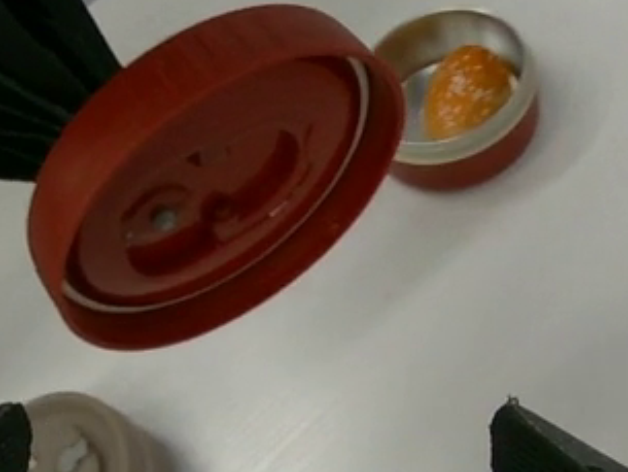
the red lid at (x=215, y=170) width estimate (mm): 103
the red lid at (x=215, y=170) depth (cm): 22.1
